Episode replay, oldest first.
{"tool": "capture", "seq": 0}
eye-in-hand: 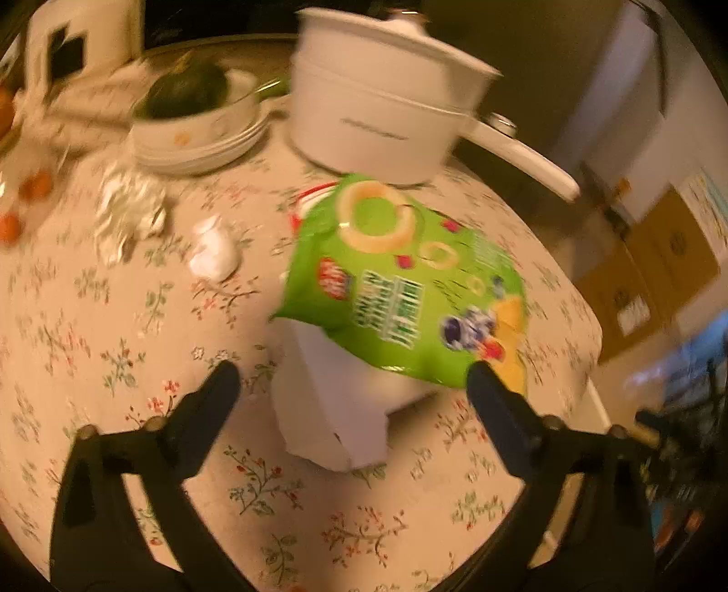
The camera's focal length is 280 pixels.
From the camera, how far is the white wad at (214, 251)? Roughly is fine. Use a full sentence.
The white wad at (214, 251) is at a depth of 18 cm.
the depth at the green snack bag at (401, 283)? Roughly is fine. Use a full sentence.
The camera sees the green snack bag at (401, 283) at a depth of 18 cm.
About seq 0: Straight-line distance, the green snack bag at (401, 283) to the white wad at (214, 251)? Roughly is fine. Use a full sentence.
The green snack bag at (401, 283) and the white wad at (214, 251) are 13 cm apart.
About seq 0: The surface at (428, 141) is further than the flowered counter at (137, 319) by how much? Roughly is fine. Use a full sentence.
Depth-wise, the surface at (428, 141) exceeds the flowered counter at (137, 319) by 9 cm.
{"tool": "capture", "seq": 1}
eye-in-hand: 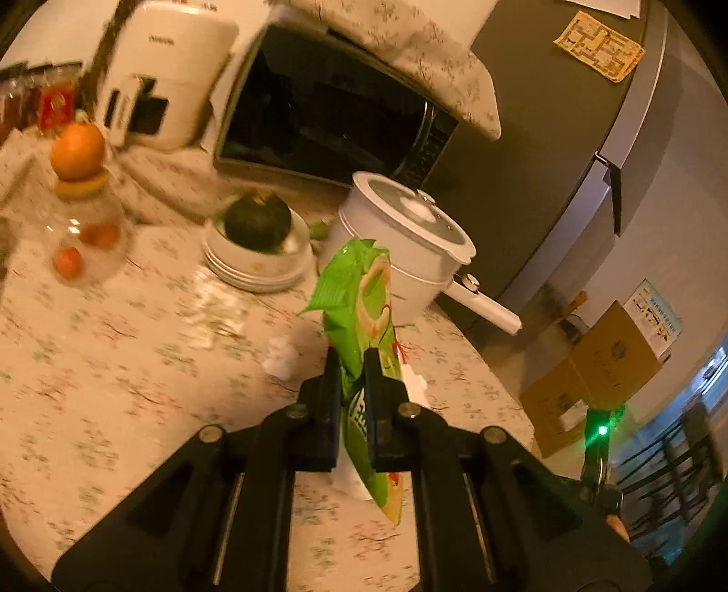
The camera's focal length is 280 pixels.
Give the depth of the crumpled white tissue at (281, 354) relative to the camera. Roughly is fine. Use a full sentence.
The estimated depth of the crumpled white tissue at (281, 354) from the camera is 33 cm.
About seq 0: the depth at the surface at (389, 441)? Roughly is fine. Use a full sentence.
The surface at (389, 441) lies at roughly 17 cm from the camera.
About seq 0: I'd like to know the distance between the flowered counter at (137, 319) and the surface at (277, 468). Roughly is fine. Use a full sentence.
The Euclidean distance from the flowered counter at (137, 319) to the surface at (277, 468) measures 15 cm.
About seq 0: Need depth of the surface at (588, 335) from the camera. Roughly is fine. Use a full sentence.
The distance from the camera to the surface at (588, 335) is 27 cm.
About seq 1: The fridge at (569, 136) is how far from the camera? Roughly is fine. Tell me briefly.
The depth of the fridge at (569, 136) is 44 cm.
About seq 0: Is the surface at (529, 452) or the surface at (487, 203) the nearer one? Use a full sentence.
Out of the surface at (529, 452) and the surface at (487, 203), closest to the camera is the surface at (529, 452).
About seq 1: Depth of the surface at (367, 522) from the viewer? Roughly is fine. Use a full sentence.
The distance from the camera to the surface at (367, 522) is 21 cm.
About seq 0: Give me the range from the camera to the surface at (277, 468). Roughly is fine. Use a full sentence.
The distance from the camera to the surface at (277, 468) is 14 cm.
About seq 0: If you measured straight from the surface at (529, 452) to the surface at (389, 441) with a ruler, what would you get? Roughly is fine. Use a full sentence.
The actual distance between the surface at (529, 452) and the surface at (389, 441) is close to 13 cm.
